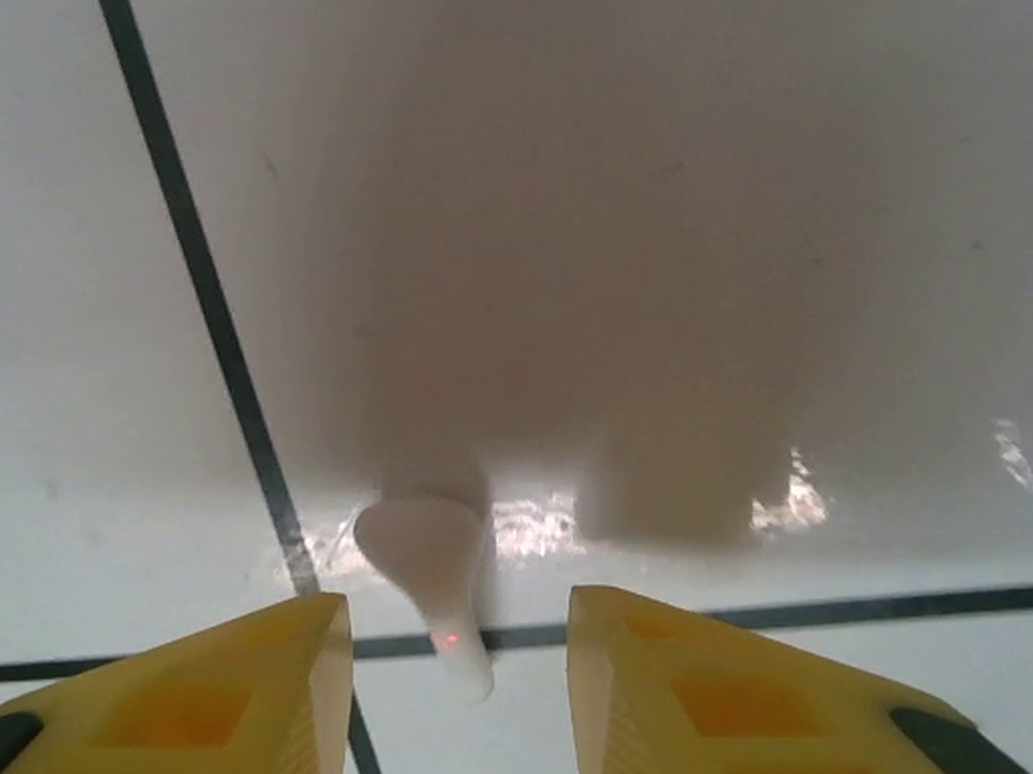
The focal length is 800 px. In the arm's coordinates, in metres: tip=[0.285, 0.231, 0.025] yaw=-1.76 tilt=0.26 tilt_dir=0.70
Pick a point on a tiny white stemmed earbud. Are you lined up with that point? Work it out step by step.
Tiny white stemmed earbud: pixel (426, 561)
Spot straight below the gripper: (477, 565)
Gap right in the image ≈ -0.006 m
Gap up in the image ≈ 0.001 m
Image right, in the arm's axes = (cos(yaw), sin(yaw)) = (cos(-1.76), sin(-1.76)) = (-0.188, -0.982)
Image up, in the arm's axes = (-sin(yaw), cos(yaw)) = (0.982, -0.188)
Move = gap right × image right + gap up × image up = -0.006 × (-0.188, -0.982) + 0.001 × (0.982, -0.188) = (0.002, 0.006) m
Goal = tip + move = (0.285, 0.231) + (0.002, 0.006) = (0.287, 0.237) m
Distance to move = √(0.002² + 0.006²) = 0.006 m
Lined up (within 0.02 m)? 0.006 < 0.02, so yes
